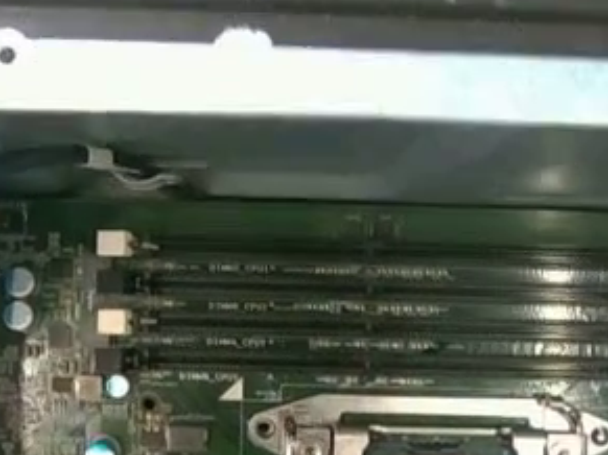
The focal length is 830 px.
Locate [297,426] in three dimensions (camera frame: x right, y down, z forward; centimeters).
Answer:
(-0.2, 5.5, 22.4)

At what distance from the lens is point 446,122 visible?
0.085 metres

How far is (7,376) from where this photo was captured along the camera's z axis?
0.220 m

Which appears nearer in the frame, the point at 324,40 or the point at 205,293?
the point at 324,40

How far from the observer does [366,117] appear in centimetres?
8.3

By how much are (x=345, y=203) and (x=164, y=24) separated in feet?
0.469

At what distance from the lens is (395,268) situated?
0.231 meters

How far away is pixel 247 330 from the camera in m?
0.226

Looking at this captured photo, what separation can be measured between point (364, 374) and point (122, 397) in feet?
0.220

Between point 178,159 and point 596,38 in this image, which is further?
point 178,159

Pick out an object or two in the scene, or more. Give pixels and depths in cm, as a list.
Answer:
- thin metal cover [429, 420]: 22.8 cm

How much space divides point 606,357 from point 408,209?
69 millimetres

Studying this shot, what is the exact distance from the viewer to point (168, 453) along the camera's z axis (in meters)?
0.221

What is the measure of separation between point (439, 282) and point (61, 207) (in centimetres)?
10.6

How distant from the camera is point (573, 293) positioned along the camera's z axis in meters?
0.234

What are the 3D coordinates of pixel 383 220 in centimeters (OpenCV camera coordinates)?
(2.1, -0.2, 23.3)

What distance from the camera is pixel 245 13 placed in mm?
82

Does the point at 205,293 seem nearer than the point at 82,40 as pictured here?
No
